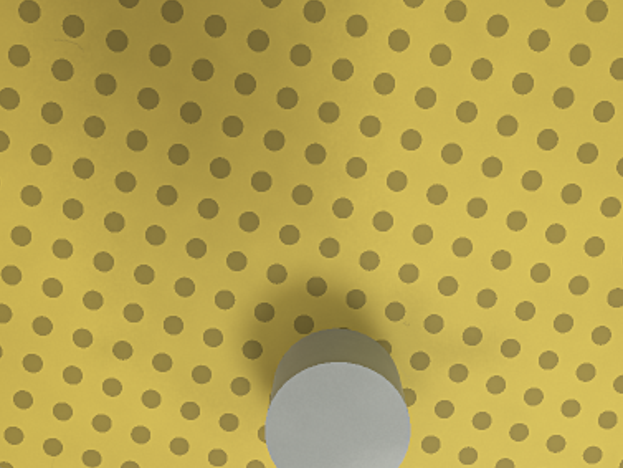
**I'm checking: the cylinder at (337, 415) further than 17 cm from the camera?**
yes

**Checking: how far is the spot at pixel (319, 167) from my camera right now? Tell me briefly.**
From the lens, the spot at pixel (319, 167) is about 25.5 cm away.

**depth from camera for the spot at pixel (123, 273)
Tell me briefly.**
Looking through the camera, the spot at pixel (123, 273) is about 26.3 cm away.

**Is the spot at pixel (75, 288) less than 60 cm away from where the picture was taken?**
yes

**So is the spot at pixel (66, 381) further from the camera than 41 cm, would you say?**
no

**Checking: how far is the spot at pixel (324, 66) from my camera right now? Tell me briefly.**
The estimated depth of the spot at pixel (324, 66) from the camera is 24.9 cm.

